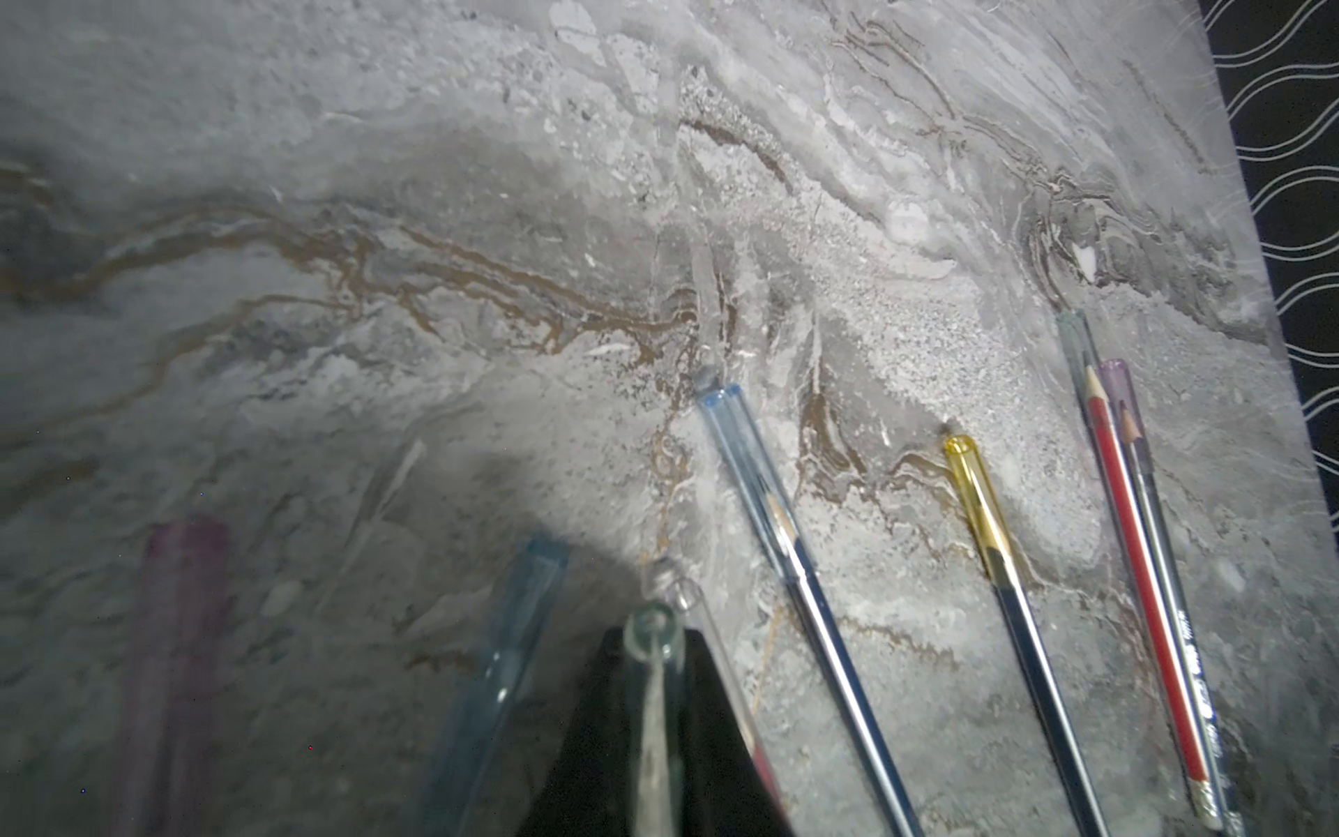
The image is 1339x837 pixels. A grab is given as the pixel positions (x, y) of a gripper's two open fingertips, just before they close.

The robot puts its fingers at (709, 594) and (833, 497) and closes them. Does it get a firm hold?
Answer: Yes

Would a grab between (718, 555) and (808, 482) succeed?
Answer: Yes

